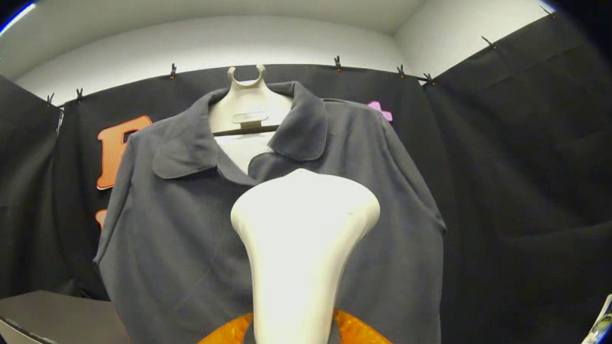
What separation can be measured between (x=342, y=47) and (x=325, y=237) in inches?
90.15

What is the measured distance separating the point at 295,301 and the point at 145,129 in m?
0.359

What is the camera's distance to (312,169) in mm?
305

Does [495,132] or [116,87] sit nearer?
[495,132]

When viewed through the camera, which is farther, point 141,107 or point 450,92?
point 450,92

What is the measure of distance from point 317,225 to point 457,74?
1.415 metres

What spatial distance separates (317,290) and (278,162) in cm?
21.0

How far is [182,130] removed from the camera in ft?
0.980

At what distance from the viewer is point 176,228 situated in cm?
24.8

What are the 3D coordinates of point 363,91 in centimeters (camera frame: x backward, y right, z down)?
(-114.8, 28.4, -46.3)

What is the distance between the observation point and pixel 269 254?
11.6 cm

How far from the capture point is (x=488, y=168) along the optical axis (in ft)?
2.848

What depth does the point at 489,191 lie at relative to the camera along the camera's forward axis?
845 millimetres

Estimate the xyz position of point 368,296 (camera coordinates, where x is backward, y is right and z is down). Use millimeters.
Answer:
(-244, 75, 160)

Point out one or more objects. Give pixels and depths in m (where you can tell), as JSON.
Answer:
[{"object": "grey cabinet", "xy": [59, 334]}, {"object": "white garment steamer", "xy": [299, 243], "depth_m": 0.118}, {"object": "dark grey collared shirt", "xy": [179, 243], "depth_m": 0.242}, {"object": "white hanger", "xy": [248, 96]}]

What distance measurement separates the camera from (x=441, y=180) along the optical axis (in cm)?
103.0

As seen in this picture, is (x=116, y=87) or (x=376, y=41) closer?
(x=116, y=87)

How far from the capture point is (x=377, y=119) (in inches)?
14.01
